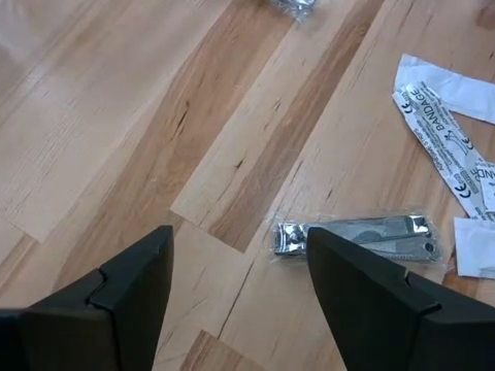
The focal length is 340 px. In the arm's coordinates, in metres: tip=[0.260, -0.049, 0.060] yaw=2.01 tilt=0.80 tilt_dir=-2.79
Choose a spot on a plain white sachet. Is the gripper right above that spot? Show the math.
Plain white sachet: at (494, 245)
Going straight down, the gripper lands at: (220, 277)
Gap right in the picture ≈ 0.133 m
Gap up in the picture ≈ 0.014 m
Picture right, in the arm's axes = (cos(yaw), sin(yaw)) = (cos(2.01), sin(2.01)) = (-0.425, 0.905)
Picture up, in the arm's axes = (-sin(yaw), cos(yaw)) = (-0.905, -0.425)
Move = gap right * picture right + gap up * picture up = 0.133 * (-0.425, 0.905) + 0.014 * (-0.905, -0.425) = (-0.069, 0.114) m
New position = tip + move = (0.260, -0.049) + (-0.069, 0.114) = (0.191, 0.065) m
Length of the move = sqrt((-0.069)^2 + 0.114^2) = 0.133 m
Lined up (within 0.02 m)? 0.133 >= 0.02, so no
